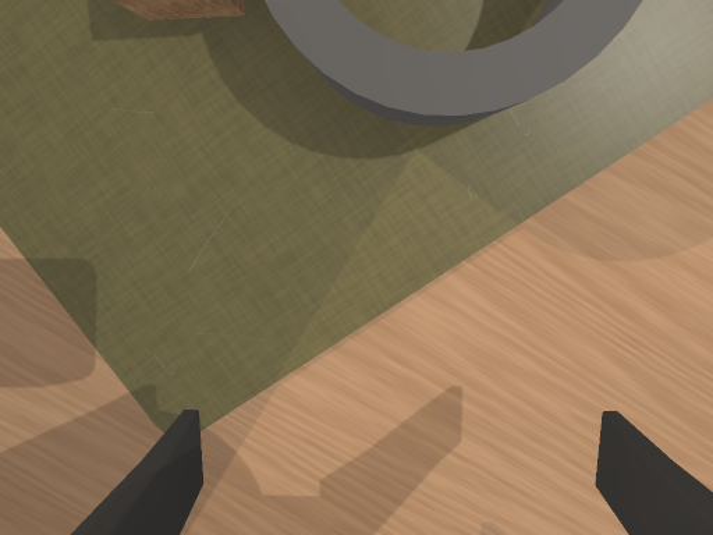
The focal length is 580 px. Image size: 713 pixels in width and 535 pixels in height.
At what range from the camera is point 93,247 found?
21.2 cm

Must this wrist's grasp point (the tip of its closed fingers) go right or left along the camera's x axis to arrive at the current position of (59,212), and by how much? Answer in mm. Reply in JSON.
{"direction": "left", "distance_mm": 119}

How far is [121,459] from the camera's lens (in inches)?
9.00

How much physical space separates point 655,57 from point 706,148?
3.5cm

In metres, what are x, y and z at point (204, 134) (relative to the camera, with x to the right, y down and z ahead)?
(-0.053, -0.046, 0.202)

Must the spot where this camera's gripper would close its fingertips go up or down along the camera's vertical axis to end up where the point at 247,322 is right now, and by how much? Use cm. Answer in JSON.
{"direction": "up", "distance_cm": 2.6}

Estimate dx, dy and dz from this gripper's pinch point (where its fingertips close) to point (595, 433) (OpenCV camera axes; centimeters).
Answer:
(7.8, 1.5, 6.7)

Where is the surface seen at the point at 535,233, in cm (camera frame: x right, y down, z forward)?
(6.3, -1.2, 20.4)

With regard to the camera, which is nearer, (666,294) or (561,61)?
(561,61)

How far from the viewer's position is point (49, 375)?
0.22 meters

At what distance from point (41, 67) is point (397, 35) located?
0.12 meters

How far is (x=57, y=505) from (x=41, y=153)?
0.458 ft

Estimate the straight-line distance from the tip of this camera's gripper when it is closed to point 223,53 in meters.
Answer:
0.14

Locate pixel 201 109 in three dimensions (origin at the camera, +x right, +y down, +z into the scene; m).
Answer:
(-0.054, -0.055, 0.200)

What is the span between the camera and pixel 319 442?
0.22 m

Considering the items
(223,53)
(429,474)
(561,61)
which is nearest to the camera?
(561,61)

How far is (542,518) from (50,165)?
22.6 cm

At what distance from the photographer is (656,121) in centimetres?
19.3

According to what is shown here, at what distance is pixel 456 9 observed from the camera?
0.623 ft

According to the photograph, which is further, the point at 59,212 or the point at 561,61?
the point at 59,212

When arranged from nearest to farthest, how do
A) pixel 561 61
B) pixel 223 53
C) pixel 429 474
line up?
pixel 561 61 → pixel 223 53 → pixel 429 474

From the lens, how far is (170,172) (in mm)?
205

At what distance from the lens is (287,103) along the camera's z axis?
7.81 inches

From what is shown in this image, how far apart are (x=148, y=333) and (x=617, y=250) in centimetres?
17.3

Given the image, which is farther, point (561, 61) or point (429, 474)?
point (429, 474)

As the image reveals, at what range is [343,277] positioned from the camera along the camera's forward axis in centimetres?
20.9

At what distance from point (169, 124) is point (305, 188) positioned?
52 mm
